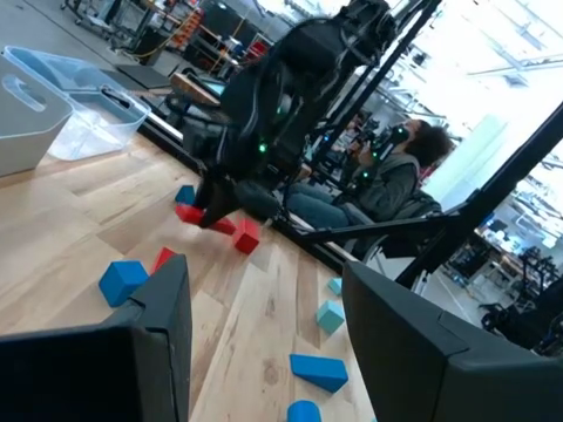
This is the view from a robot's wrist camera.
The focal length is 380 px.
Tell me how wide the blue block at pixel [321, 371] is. Approximately 34 mm.
